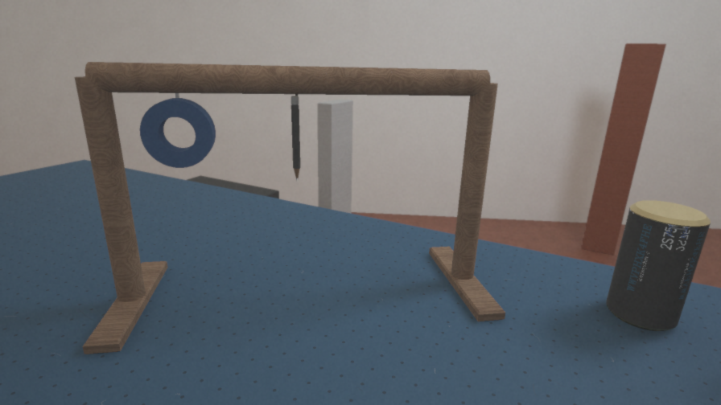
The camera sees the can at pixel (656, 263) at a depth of 40.4 centimetres.
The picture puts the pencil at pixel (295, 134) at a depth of 41.2 centimetres.
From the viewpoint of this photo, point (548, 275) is 53.3 centimetres away.
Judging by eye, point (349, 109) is 187.2 centimetres from the camera.
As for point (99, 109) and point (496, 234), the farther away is point (496, 234).
